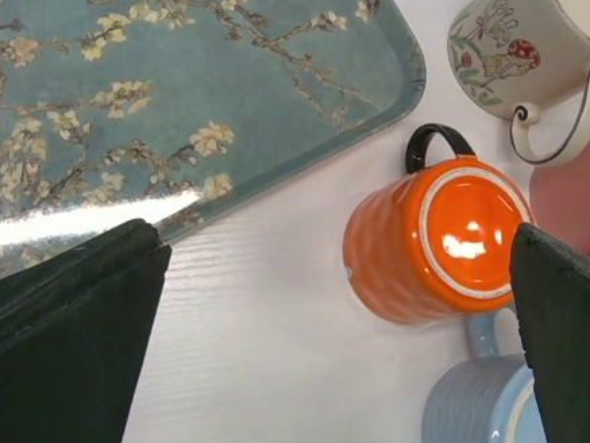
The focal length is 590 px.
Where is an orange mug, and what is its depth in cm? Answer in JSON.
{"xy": [430, 230], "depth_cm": 29.9}
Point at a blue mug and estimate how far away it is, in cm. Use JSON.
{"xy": [485, 439], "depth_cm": 28.2}
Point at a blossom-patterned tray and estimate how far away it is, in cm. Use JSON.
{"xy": [92, 37], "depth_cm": 33.9}
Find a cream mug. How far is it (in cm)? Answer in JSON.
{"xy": [569, 18], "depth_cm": 34.1}
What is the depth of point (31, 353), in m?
0.090
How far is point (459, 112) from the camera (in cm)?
42.9
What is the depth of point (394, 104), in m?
0.405
